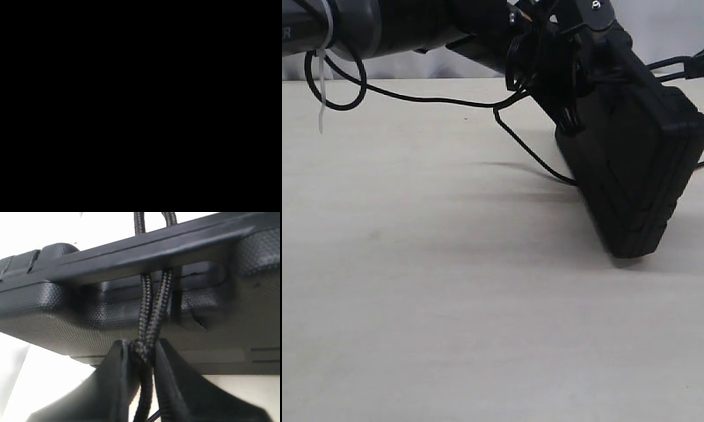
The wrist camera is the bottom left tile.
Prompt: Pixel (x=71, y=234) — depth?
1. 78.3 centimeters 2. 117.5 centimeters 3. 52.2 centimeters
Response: 3.

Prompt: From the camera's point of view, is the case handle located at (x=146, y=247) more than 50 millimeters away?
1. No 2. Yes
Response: 2.

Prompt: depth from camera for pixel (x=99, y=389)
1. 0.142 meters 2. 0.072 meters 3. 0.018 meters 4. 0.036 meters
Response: 2.

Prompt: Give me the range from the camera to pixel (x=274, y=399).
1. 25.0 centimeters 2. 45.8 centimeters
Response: 1.

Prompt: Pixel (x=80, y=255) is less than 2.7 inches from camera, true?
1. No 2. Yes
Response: 1.

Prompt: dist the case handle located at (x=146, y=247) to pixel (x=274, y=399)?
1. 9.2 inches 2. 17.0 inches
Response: 1.

